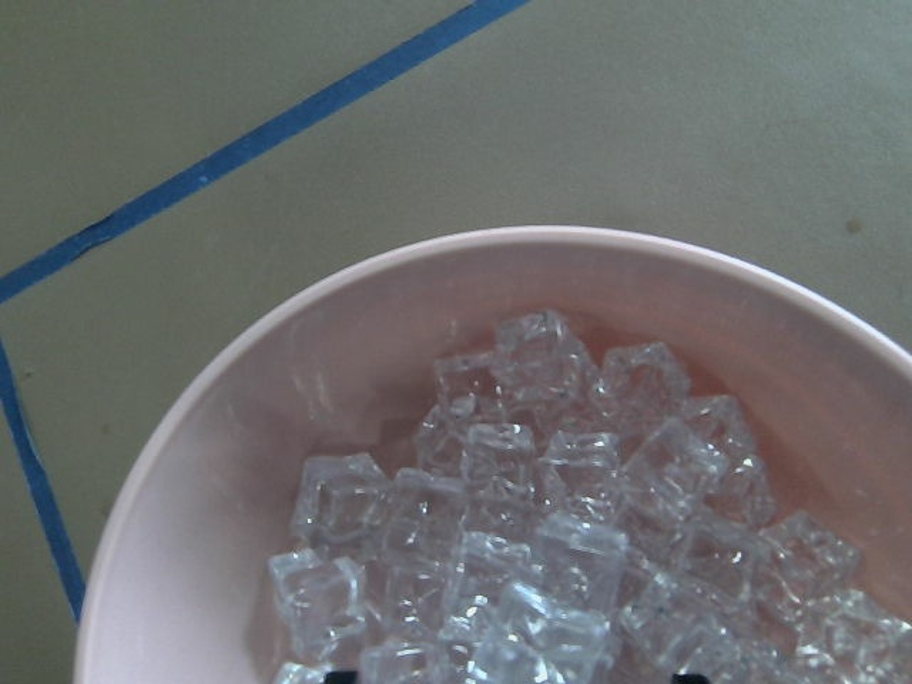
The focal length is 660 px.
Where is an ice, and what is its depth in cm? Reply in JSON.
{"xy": [580, 463], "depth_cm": 18.3}
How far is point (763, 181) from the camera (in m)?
0.216
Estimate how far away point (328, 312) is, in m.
0.145
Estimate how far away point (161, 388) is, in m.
0.256
